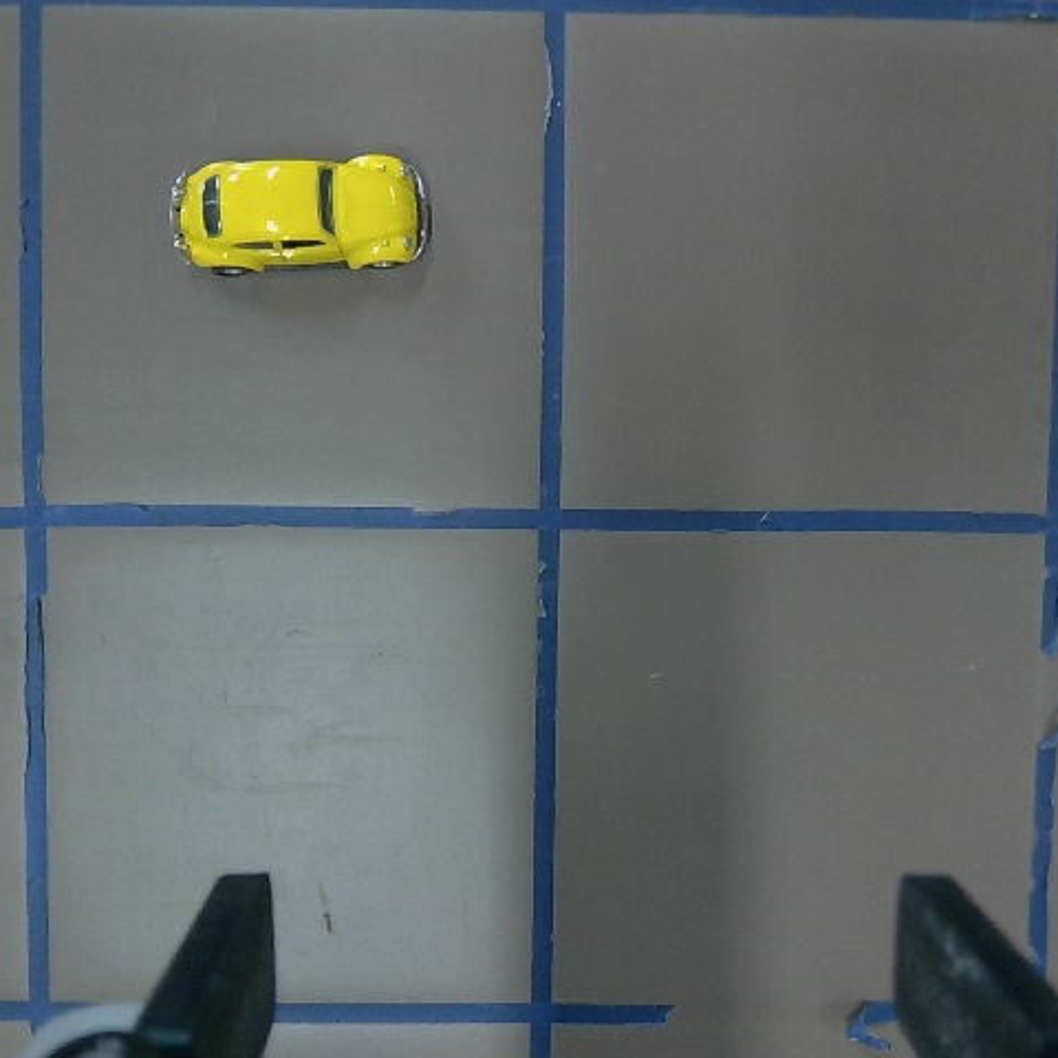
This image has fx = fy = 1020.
distance camera the car
Round it. Write numbers in words.
Forty-four centimetres.
Give me the longest visible dimension of the car. Round it. Write numbers in words.
Eleven centimetres.
Give me the width of the car, please. Round it. Write numbers in words.
Five centimetres.
